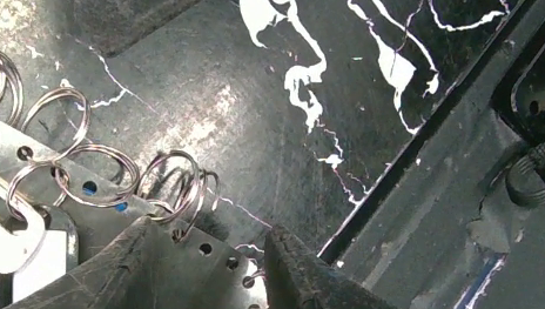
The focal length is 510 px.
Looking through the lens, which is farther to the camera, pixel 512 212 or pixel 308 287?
pixel 512 212

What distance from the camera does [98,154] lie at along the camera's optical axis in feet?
0.493

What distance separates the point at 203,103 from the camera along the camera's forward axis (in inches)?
6.57

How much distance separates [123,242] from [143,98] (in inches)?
2.21

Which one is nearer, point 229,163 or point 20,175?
point 20,175

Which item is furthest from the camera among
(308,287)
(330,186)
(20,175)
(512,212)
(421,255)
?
(512,212)

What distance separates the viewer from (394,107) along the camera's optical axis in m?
0.205

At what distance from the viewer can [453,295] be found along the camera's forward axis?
0.221 metres

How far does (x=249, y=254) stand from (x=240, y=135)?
0.041 m

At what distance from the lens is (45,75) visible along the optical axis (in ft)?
0.470

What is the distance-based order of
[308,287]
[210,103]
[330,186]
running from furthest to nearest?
[330,186] > [210,103] > [308,287]

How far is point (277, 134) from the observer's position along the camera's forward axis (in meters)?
0.180

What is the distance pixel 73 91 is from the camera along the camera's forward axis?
0.146m

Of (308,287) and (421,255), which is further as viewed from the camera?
(421,255)

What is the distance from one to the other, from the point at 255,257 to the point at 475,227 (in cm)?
10.6

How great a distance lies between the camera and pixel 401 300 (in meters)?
0.209

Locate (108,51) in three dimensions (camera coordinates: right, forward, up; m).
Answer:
(-0.035, 0.106, 0.022)

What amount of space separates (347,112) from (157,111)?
7.3 cm

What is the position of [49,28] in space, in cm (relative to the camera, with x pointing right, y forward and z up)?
(-6.5, 14.4, 3.7)

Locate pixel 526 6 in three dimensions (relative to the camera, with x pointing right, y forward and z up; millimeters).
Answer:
(113, 241, 66)

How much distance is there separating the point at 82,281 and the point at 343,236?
12.2cm

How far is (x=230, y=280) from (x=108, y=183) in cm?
5.3

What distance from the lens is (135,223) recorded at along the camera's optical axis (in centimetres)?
13.5
